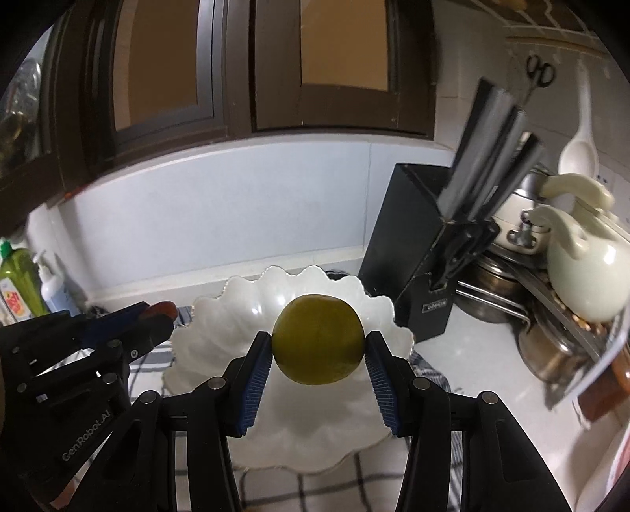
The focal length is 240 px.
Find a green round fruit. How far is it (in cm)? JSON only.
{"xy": [318, 338], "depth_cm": 10.2}
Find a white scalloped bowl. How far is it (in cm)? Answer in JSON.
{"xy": [305, 429], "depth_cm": 21.9}
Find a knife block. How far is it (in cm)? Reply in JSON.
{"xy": [410, 239], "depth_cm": 25.1}
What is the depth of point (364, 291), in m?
0.329
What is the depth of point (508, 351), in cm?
28.6
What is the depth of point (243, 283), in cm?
33.8
